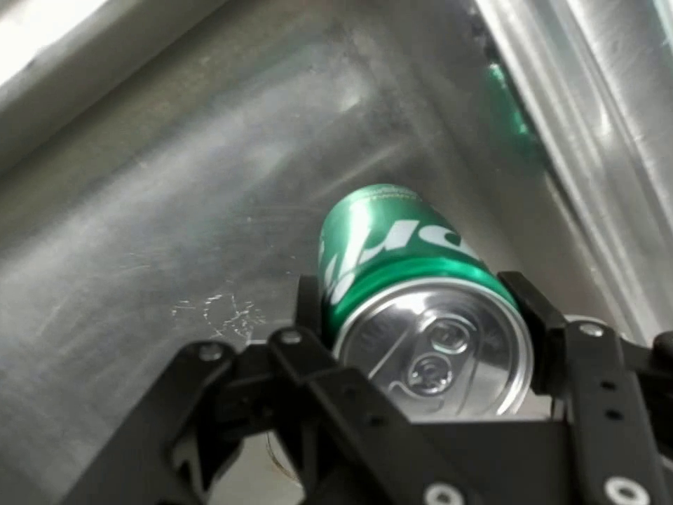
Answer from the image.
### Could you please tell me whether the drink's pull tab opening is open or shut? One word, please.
Shut

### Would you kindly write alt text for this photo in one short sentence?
A black gripper holds a green soda can above a metal surface.

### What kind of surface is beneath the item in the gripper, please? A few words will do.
A scratched, shiny metal surface

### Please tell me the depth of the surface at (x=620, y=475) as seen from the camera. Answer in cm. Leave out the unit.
7.4

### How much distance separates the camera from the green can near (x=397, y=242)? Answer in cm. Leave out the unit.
15.2

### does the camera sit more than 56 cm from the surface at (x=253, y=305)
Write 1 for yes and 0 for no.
0

